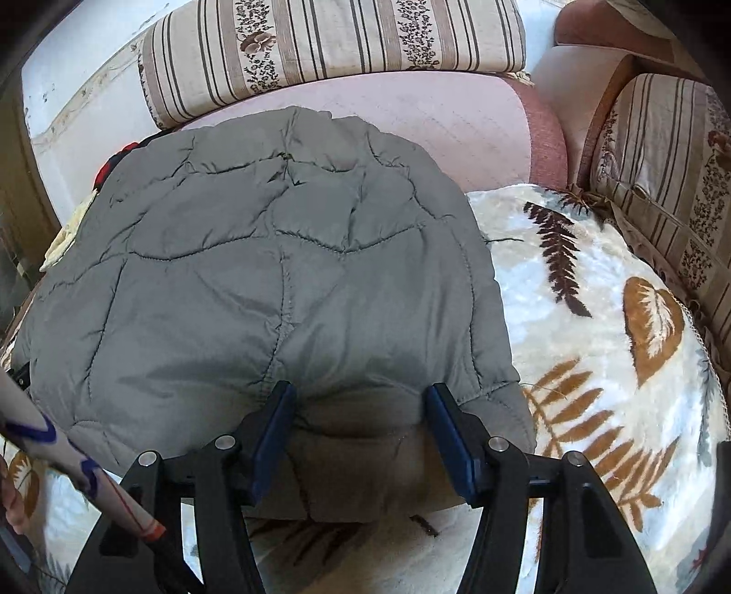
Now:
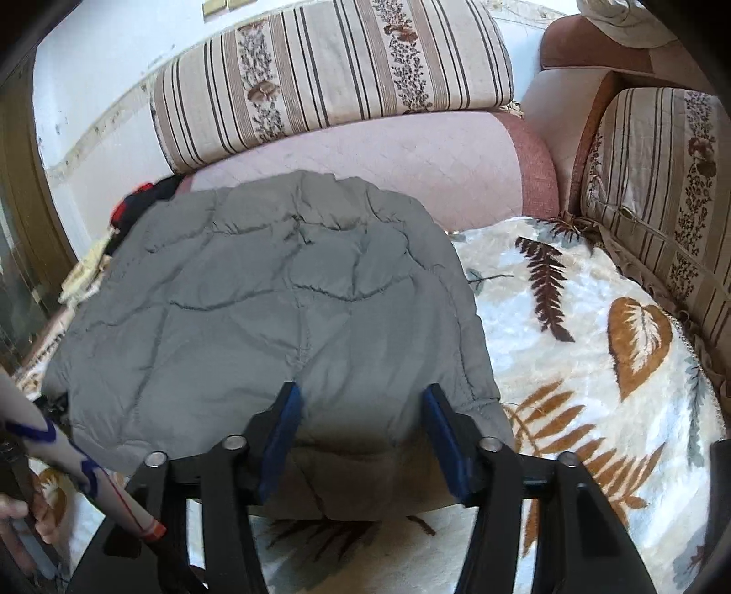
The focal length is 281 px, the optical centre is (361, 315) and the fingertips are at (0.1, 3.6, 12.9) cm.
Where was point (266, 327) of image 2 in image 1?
[241, 281]
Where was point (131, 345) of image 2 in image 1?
[85, 304]
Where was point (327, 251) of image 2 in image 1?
[319, 194]
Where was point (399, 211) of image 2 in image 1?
[402, 156]
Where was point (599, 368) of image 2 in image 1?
[616, 349]
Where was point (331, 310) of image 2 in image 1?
[322, 262]
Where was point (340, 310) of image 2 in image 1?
[332, 263]
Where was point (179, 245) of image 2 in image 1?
[149, 189]
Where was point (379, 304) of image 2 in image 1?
[379, 258]
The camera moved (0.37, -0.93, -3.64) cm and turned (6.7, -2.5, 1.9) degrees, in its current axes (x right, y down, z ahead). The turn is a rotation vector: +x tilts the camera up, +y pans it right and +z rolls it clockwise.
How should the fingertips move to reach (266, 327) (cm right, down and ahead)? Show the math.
In image 1: (241, 281)
Lens distortion: too large to triangulate
Depth by eye ~ 15.5 cm
Right of the camera ~ -5.4 cm
Down from the camera ~ 0.7 cm
From the fingertips = (right, down, depth) - fingertips = (-5.4, 0.7, 15.5) - (0.1, 3.6, 12.9) = (-5.5, -2.9, 2.6) cm
Between the fingers? no
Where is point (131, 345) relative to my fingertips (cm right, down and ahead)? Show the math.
In image 1: (85, 304)
Lens distortion: too large to triangulate
Depth by eye ~ 14.2 cm
Right of the camera ~ -15.5 cm
Down from the camera ~ 2.0 cm
From the fingertips = (right, down, depth) - fingertips = (-15.5, 2.0, 14.2) - (0.1, 3.6, 12.9) = (-15.6, -1.6, 1.3) cm
Between the fingers? no
